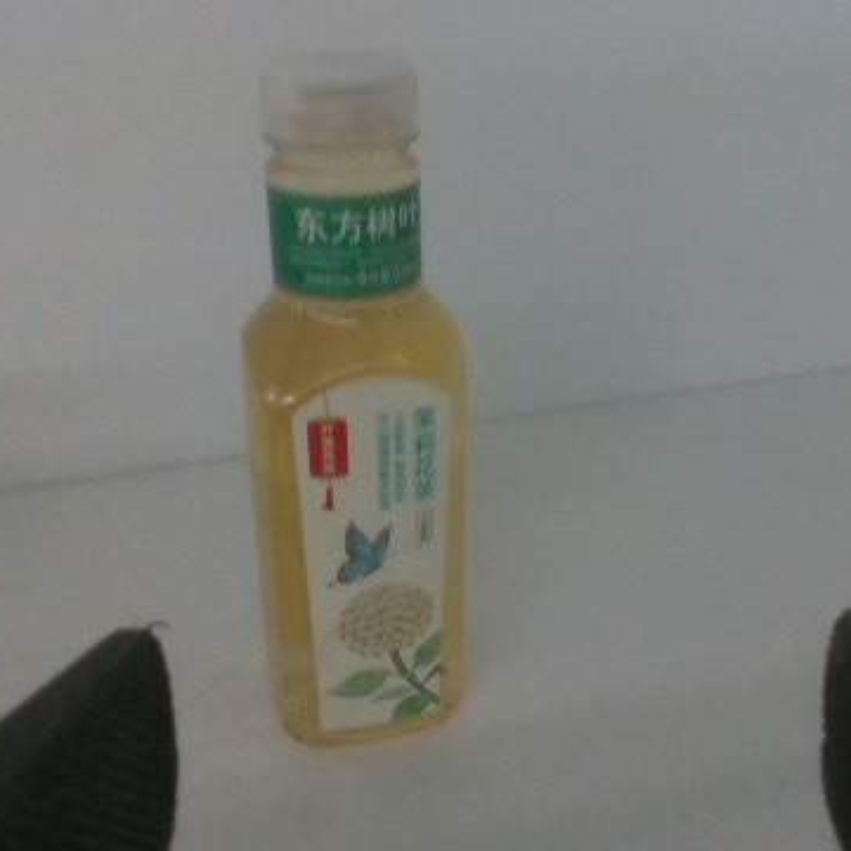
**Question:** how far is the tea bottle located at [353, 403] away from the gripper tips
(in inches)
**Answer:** about 6.8 in

